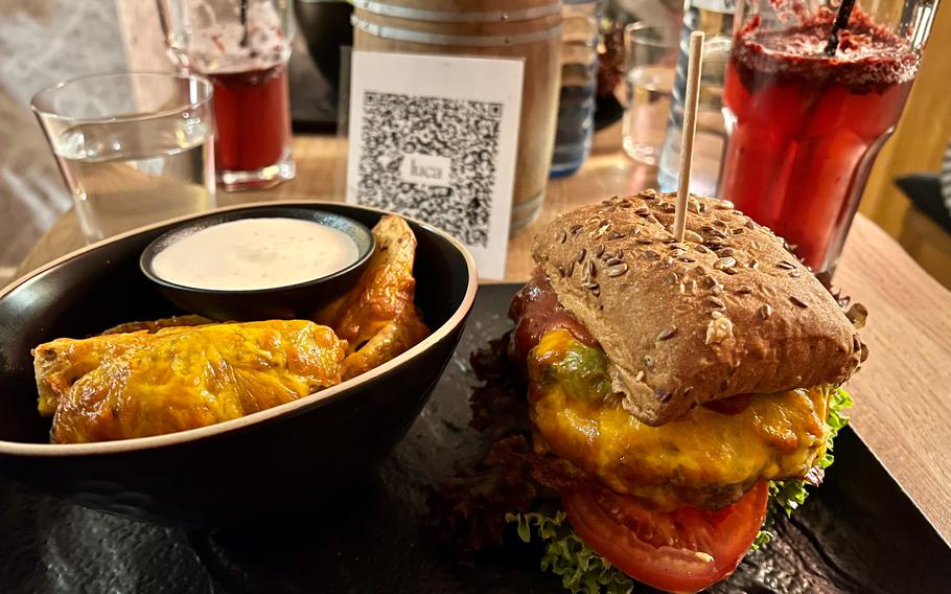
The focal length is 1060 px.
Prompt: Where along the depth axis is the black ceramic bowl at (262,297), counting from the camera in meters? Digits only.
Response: 0.363

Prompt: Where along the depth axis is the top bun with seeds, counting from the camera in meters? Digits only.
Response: 0.334

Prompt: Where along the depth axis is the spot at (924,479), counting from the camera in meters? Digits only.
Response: 0.413

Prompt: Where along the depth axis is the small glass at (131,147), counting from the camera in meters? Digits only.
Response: 0.532

